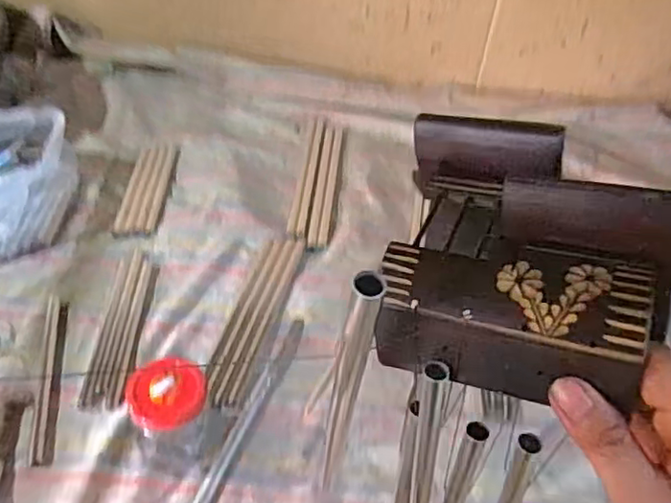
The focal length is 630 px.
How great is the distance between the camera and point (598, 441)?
0.892 feet

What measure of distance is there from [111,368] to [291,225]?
27.1 cm

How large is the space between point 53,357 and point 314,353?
26.6 centimetres

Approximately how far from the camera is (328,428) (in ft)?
2.003

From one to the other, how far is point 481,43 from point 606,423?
777 millimetres

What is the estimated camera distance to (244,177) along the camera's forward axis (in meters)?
0.841

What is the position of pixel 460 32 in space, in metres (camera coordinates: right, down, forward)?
(0.187, -0.328, 0.931)

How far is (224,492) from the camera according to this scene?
56.0cm

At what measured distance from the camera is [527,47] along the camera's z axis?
0.933 meters

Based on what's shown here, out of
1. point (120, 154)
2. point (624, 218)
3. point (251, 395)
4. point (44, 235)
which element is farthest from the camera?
point (120, 154)

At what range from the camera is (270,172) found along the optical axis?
2.811 ft

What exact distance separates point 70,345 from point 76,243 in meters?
0.155

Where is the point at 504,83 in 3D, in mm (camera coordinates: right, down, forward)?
(263, -261, 971)

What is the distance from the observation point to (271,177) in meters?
0.848

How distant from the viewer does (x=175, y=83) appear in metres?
0.967

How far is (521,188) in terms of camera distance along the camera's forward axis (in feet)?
0.992

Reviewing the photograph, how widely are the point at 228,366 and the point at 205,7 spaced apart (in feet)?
1.952

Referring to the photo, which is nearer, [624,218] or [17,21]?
[624,218]

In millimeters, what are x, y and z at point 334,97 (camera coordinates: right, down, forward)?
(-2, -241, 973)

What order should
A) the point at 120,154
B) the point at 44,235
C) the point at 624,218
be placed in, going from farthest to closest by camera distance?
the point at 120,154 → the point at 44,235 → the point at 624,218

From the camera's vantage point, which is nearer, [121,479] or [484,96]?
[121,479]

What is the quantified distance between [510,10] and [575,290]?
0.737 m
